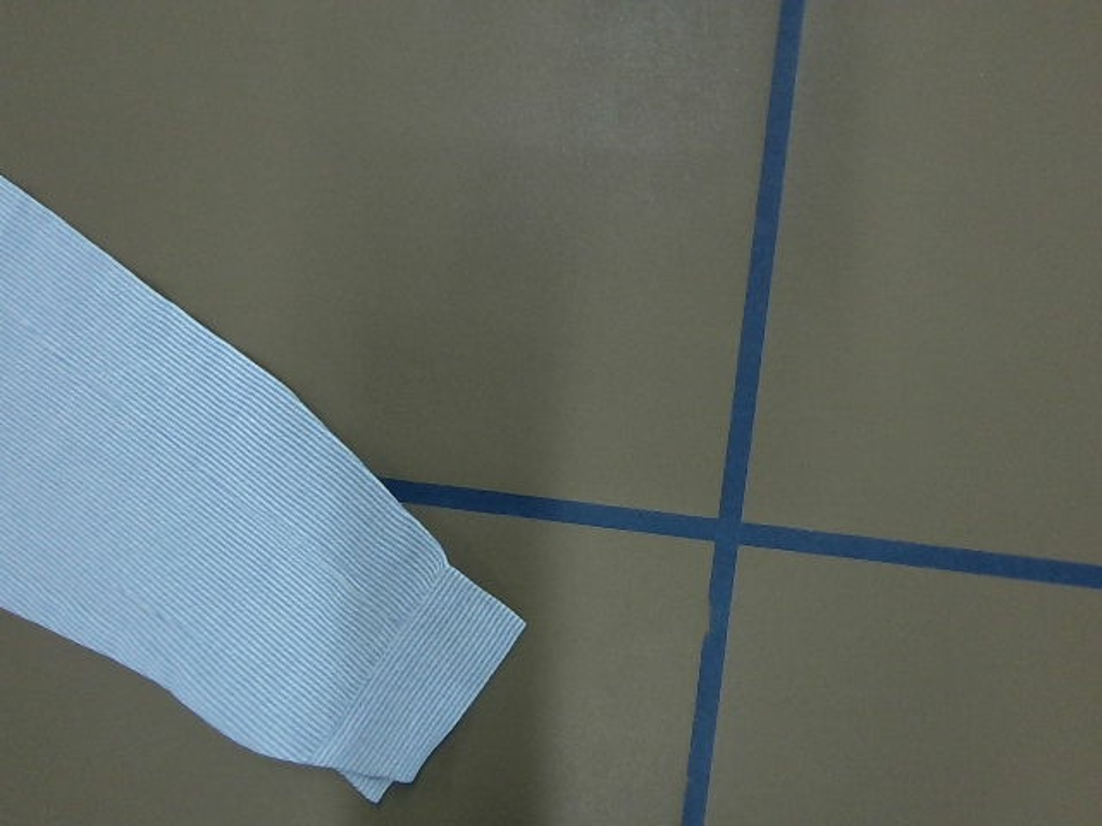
Am I right that the cuff at (450, 649) is wider than 0.02m? Return JSON.
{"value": true}
I need the length of the cuff at (450, 649). Answer in meters. No need to be exact. Return JSON.
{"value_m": 0.10}
